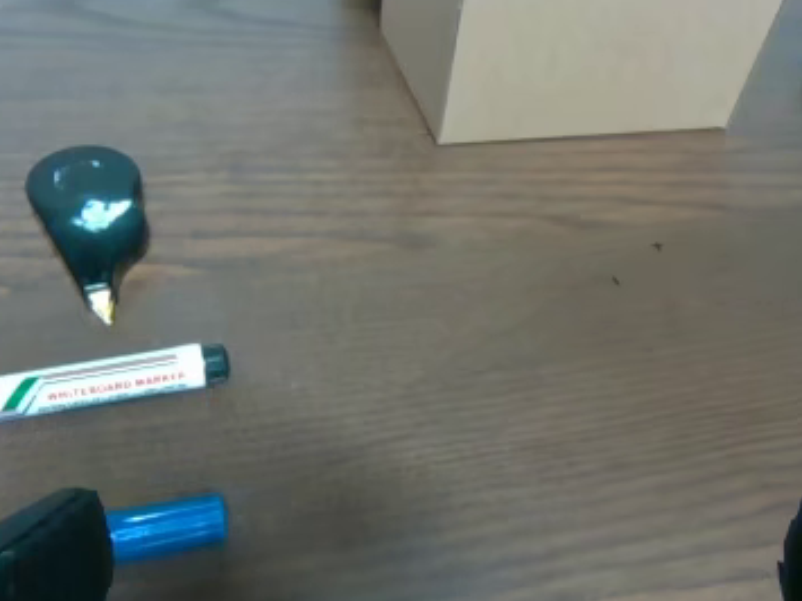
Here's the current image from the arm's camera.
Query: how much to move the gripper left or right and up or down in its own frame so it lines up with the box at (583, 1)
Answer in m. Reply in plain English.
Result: The sideways and vertical offset from the gripper's axis to the box at (583, 1) is 0.069 meters right and 0.034 meters up.
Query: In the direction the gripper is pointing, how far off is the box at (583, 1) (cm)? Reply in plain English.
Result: The gripper's remaining advance to be level with the box at (583, 1) is 30.5 centimeters.
